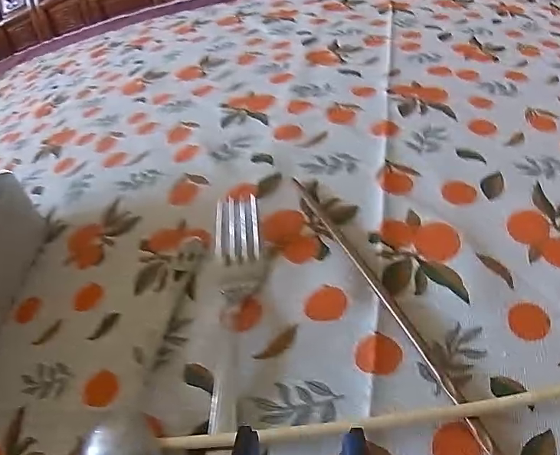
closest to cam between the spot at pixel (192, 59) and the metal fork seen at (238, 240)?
the metal fork seen at (238, 240)
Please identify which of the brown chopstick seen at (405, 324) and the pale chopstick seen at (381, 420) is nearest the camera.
the pale chopstick
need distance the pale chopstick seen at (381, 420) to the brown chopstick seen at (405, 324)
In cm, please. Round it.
around 5cm
